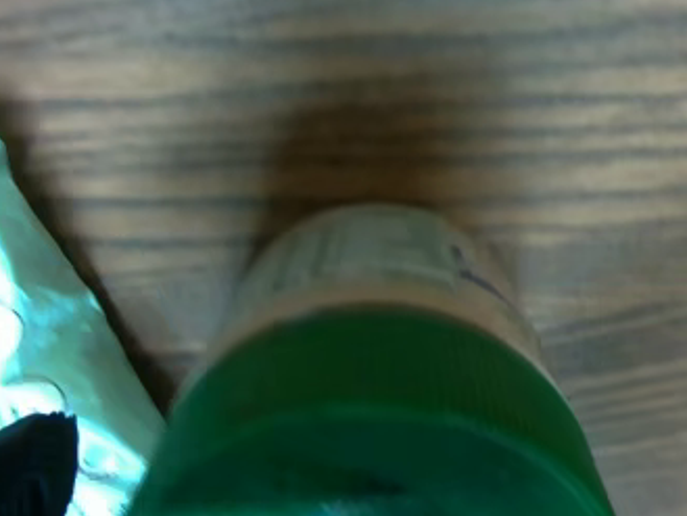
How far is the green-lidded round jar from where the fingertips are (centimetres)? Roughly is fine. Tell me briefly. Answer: The green-lidded round jar is 3cm away.
